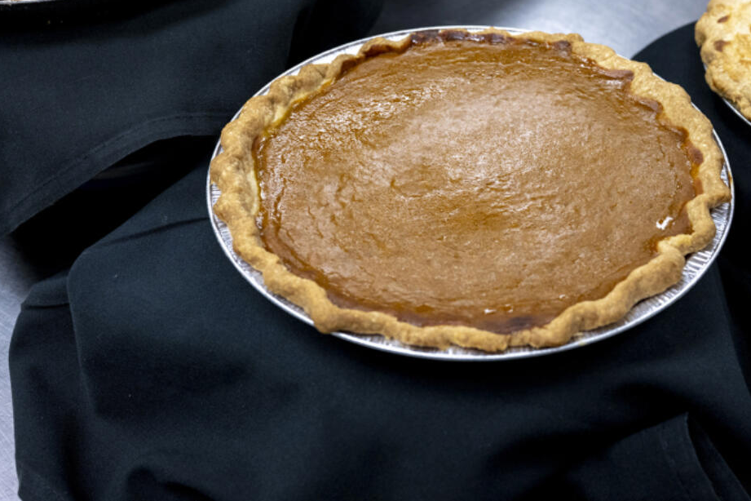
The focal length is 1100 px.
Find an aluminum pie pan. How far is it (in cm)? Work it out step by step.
Position in the image: (474, 354)
Endpoints: (210, 218), (690, 285)
Apparent size = sqrt((690 - 210)^2 + (285 - 218)^2) = 485 px
Real size: about 22.4 cm
Distance = focal length * real size / apparent size = 1100 * 22.4 / 485 = 50.8 cm
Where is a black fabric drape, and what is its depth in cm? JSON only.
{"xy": [400, 420], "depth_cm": 50.3}
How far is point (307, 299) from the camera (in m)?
0.495
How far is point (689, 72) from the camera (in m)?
0.703
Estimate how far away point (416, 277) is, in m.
0.523
